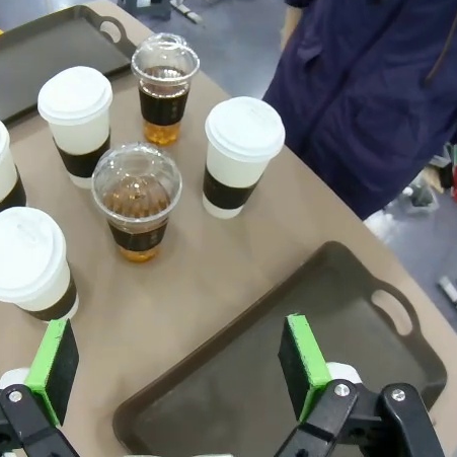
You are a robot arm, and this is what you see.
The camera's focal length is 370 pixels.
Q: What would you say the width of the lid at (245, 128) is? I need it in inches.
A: 3.4
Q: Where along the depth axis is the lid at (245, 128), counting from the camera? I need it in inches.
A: 15.2
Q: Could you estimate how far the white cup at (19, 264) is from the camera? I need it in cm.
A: 29.1
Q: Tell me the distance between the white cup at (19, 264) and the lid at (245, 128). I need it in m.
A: 0.267
